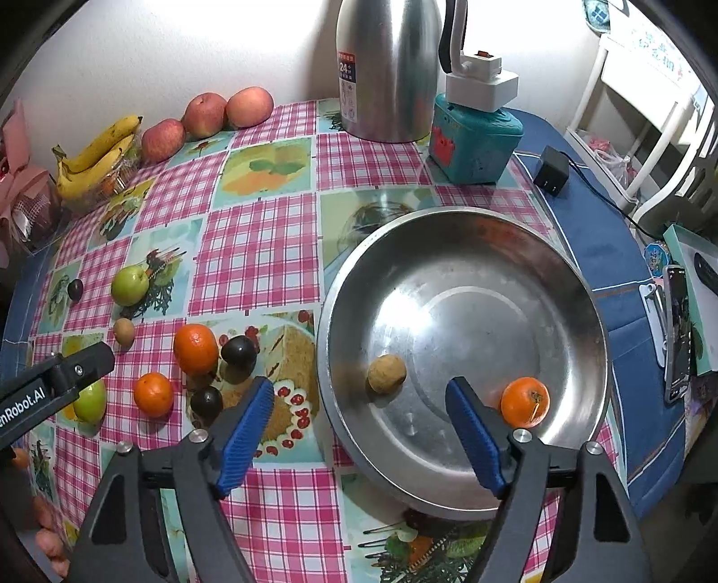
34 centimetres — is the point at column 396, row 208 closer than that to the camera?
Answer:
Yes
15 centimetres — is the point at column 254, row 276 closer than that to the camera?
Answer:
No
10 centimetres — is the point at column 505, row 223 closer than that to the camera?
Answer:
No
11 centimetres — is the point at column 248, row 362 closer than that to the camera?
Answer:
No
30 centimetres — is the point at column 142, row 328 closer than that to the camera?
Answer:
Yes
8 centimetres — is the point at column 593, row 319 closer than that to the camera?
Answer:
No
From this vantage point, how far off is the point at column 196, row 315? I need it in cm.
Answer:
Around 21.0 centimetres
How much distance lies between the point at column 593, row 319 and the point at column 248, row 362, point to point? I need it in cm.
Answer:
Around 27.8 centimetres
